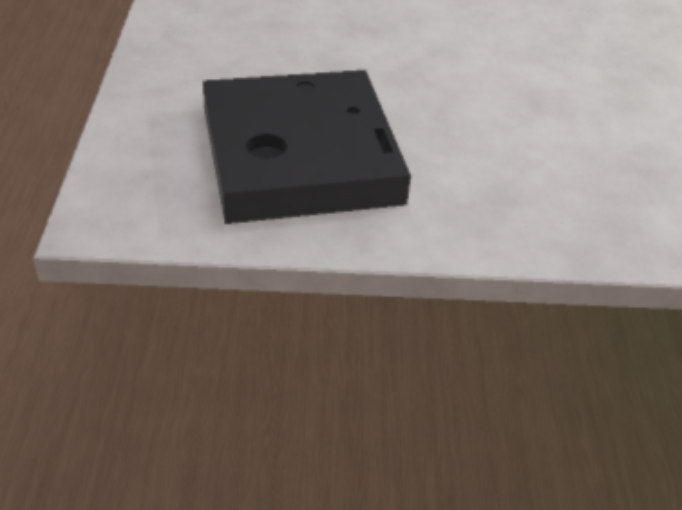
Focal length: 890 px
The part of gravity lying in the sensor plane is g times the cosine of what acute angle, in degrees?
44 deg
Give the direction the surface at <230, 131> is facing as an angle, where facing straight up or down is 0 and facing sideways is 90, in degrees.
0 deg
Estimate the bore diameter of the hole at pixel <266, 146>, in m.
0.04 m
